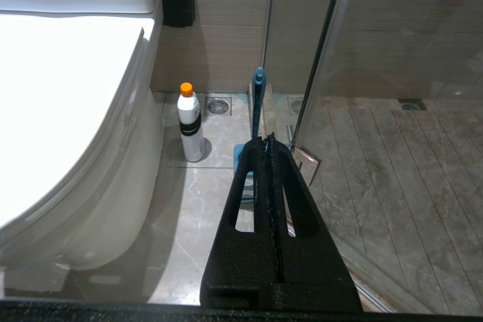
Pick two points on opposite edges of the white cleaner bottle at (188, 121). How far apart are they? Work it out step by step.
Physical size ≈ 5.8 cm
Endpoints: (179, 123), (201, 120)
Apparent size = √((201 - 179)² + (123 - 120)²) = 22 px
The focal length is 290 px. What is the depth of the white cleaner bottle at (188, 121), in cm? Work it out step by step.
Distance from the camera = focal length × physical size / apparent size = 290 × 5.8 / 22 = 76.5 cm
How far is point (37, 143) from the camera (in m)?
0.399
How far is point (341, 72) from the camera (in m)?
0.382
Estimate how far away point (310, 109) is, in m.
0.448
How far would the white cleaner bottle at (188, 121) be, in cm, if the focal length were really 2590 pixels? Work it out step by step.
Distance from the camera = focal length × physical size / apparent size = 2590 × 5.8 / 22 = 682.8 cm
